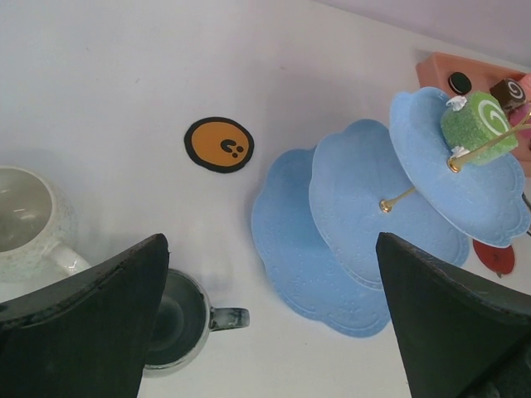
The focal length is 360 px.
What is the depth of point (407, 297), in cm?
11.6
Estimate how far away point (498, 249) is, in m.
0.578
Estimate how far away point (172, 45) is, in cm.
49.7
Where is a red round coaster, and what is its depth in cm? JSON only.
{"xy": [495, 257], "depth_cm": 57.0}
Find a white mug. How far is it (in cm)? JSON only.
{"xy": [4, 215], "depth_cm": 33.5}
